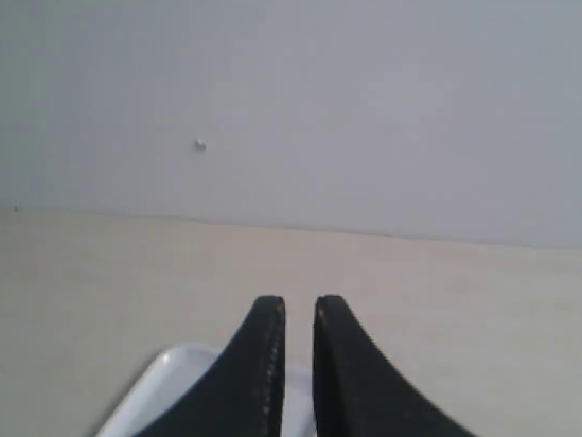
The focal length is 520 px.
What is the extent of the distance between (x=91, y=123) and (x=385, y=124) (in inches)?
17.07

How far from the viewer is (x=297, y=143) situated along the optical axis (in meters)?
0.65

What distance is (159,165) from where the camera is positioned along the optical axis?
758 millimetres

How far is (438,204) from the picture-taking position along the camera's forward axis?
61.9 centimetres

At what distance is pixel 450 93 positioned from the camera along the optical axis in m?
0.53

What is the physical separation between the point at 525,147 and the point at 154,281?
0.47 metres

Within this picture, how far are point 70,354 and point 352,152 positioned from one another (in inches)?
15.47

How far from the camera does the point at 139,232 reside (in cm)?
78.6

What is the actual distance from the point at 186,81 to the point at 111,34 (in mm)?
111

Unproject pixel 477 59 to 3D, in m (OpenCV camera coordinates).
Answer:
(0.181, -0.154, 0.500)

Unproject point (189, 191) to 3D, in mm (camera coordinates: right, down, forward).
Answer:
(-149, -40, 764)

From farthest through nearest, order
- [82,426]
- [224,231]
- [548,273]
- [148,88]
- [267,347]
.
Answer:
[224,231]
[148,88]
[548,273]
[82,426]
[267,347]

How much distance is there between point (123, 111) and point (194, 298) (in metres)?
0.28

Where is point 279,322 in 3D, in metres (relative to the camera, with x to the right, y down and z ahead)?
(-0.002, 0.020, 0.102)

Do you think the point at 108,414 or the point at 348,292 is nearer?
the point at 108,414

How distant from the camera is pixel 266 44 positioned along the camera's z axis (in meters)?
0.58

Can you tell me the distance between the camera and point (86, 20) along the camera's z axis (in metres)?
0.66

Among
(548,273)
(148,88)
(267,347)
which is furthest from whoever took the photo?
(148,88)

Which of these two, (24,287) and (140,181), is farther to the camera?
(140,181)

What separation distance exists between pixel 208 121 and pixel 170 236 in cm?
18.7

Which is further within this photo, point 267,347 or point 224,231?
point 224,231

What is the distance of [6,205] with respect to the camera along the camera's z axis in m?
0.94

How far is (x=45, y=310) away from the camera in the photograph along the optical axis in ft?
2.20
